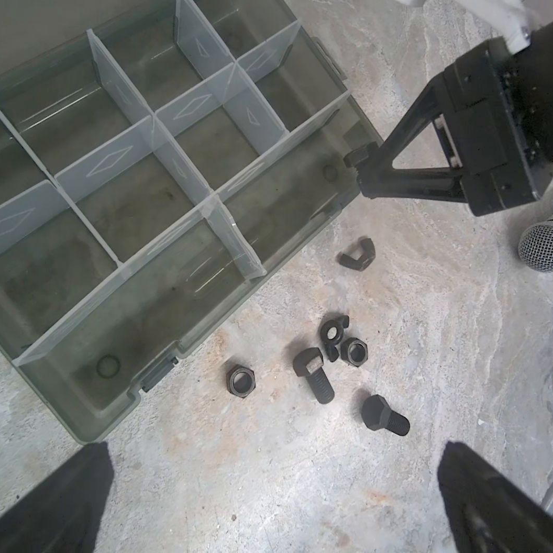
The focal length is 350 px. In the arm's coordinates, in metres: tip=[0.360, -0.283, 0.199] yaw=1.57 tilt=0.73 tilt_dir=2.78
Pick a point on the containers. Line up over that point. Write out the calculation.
Containers: at (126, 197)
Spot straight below the gripper: (198, 382)
Error right in the picture ≈ -0.060 m
Error up in the picture ≈ 0.131 m
Picture right, in the arm's axes = (cos(yaw), sin(yaw)) = (cos(1.57), sin(1.57)) = (0.001, 1.000)
Picture up, in the arm's axes = (-sin(yaw), cos(yaw)) = (-1.000, 0.001)
Move = error right * picture right + error up * picture up = -0.060 * (0.001, 1.000) + 0.131 * (-1.000, 0.001) = (-0.131, -0.060) m
New position = tip + move = (0.360, -0.283) + (-0.131, -0.060) = (0.229, -0.343) m
Length of the move = sqrt((-0.131)^2 + (-0.060)^2) = 0.144 m
Lined up already (within 0.02 m)? 0.144 >= 0.02, so no
